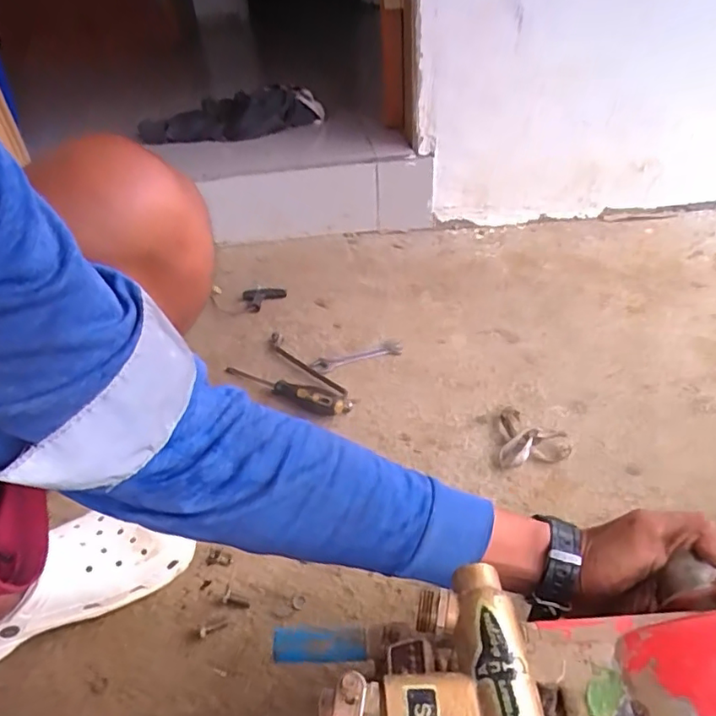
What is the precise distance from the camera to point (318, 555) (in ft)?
1.257

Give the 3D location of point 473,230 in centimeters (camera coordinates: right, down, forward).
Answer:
(24.8, -27.6, 120.5)

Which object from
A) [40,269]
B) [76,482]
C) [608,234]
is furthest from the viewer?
[608,234]

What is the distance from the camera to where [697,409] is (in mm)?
792

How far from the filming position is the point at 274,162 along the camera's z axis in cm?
122.1

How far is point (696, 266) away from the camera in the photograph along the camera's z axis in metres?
1.129

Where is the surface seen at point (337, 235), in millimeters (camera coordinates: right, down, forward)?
(-44, -264, 1201)

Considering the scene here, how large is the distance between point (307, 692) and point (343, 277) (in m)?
0.719

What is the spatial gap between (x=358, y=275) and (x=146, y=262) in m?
0.736

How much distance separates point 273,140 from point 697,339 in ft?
3.123

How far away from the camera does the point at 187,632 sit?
55.7 centimetres

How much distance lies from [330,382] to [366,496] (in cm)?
45.6

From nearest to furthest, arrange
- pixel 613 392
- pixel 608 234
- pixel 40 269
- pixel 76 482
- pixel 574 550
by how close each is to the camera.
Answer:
pixel 40 269 < pixel 76 482 < pixel 574 550 < pixel 613 392 < pixel 608 234

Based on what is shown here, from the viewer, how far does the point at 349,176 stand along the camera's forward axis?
1.128 metres

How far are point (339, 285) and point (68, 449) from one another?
79.4 cm

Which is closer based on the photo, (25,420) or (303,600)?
(25,420)

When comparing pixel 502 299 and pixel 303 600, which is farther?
pixel 502 299

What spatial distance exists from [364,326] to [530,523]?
0.575m

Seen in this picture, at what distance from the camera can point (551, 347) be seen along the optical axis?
2.922 ft

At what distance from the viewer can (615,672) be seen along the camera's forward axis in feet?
1.004

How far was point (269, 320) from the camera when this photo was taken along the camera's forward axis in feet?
3.140

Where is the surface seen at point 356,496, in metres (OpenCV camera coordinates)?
(-0.001, 0.092, 0.371)

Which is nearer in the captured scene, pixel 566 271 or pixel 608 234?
pixel 566 271
